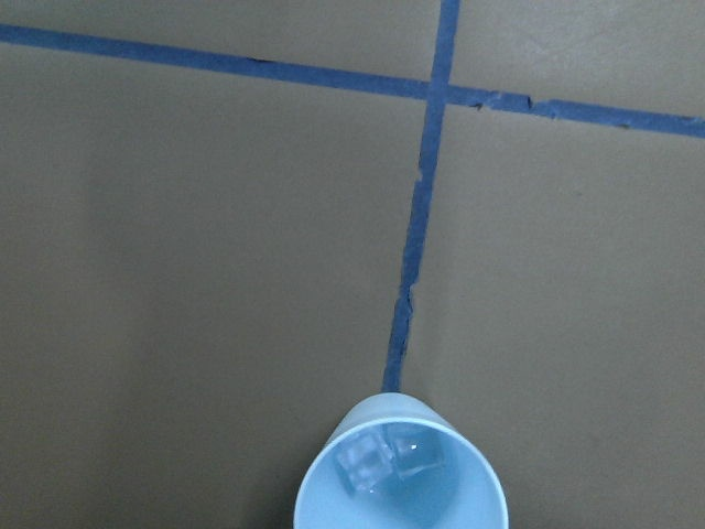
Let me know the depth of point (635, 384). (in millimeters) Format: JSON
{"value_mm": 260}
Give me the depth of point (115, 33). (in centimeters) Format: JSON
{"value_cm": 27.3}
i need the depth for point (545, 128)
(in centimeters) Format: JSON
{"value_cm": 26.4}
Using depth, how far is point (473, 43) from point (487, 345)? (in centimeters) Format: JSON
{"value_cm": 15.7}
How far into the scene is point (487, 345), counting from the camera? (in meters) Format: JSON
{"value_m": 0.263}
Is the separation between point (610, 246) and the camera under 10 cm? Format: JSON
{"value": false}
